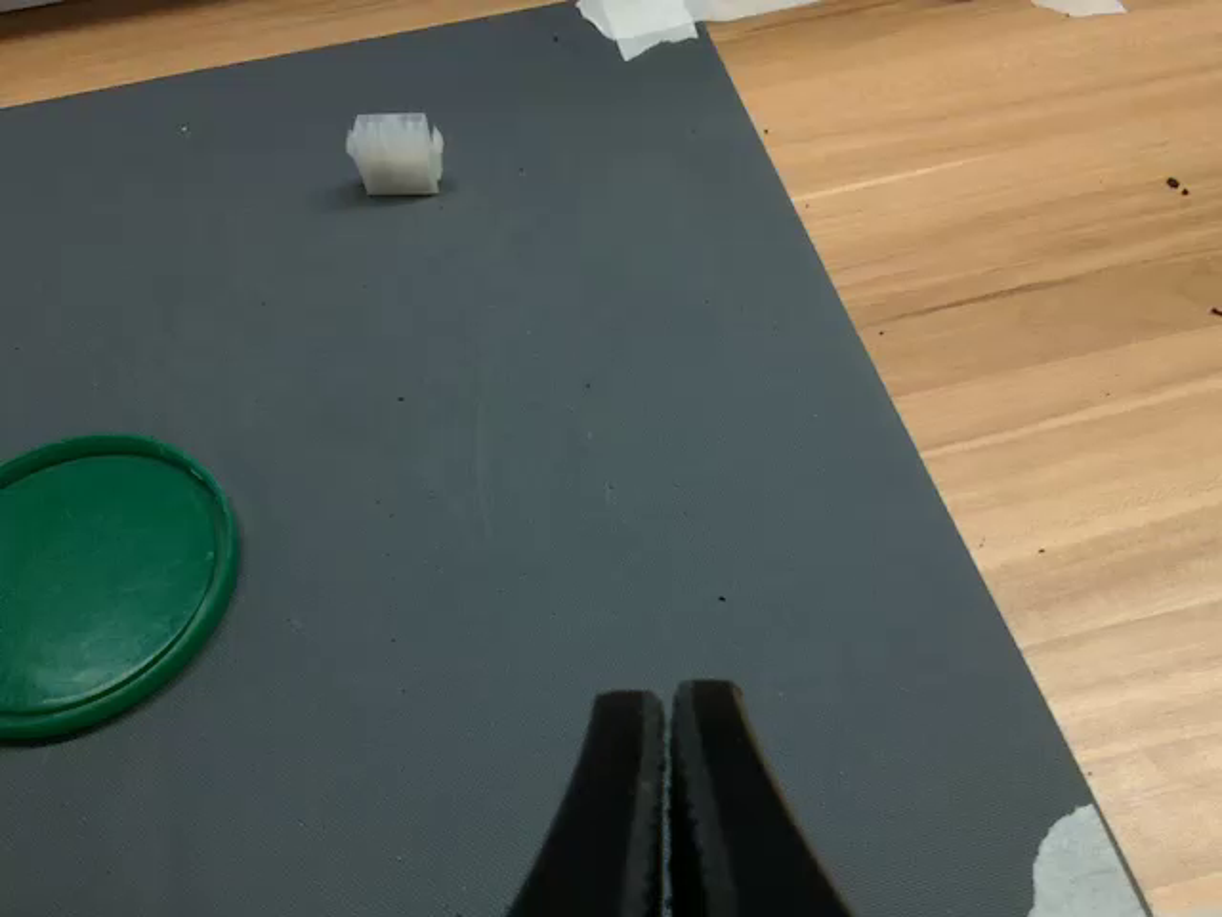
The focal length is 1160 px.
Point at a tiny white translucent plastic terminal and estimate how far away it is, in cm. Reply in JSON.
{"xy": [392, 148], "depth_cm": 37.3}
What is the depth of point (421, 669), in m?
0.278
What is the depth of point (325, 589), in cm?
29.4
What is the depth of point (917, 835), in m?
0.247
